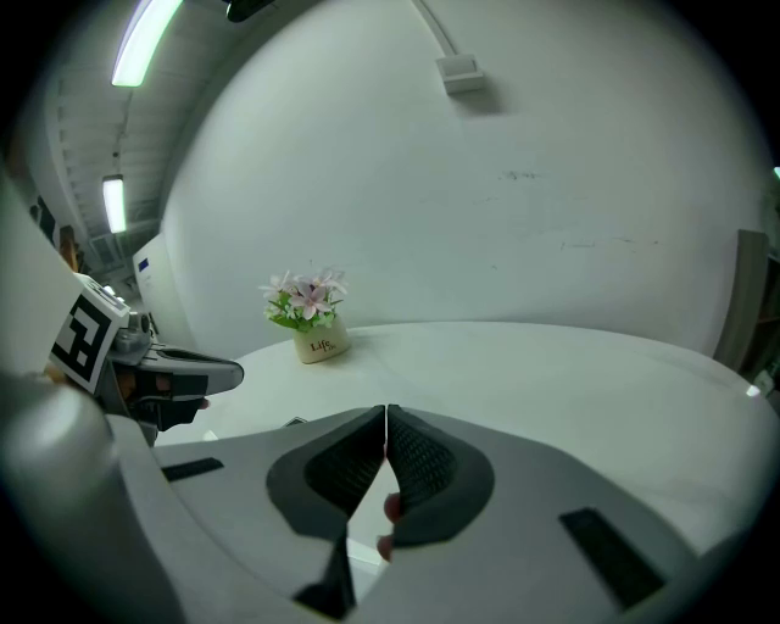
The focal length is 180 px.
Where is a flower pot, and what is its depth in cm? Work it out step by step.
Pixel: (321, 343)
Edge pixels: (296, 350), (346, 332)
Apparent span = √((346 - 296)² + (350 - 332)²) = 53 px
Real span ≈ 11.6 cm
Distance from the camera = focal length × real span / apparent span = 180 × 11.6 / 53 = 39.4 cm
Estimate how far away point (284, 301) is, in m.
0.307
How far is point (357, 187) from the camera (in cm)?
40.1
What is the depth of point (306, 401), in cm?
26.2
